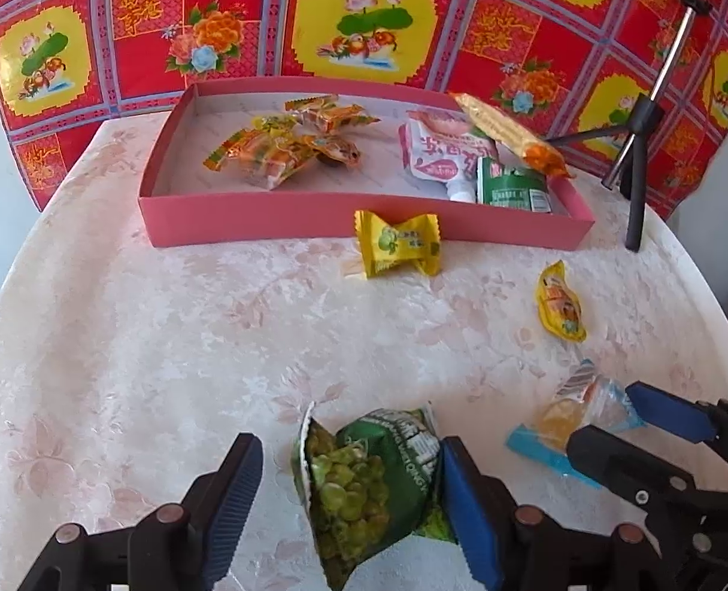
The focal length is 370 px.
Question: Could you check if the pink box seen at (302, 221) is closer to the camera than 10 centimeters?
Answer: no

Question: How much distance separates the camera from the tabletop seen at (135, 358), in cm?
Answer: 12.8

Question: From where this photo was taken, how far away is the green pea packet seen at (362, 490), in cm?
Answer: 8.5

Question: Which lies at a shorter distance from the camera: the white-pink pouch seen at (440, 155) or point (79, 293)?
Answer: point (79, 293)

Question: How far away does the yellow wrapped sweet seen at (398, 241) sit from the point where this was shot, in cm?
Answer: 16.9

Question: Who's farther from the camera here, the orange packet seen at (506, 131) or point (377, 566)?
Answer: orange packet seen at (506, 131)

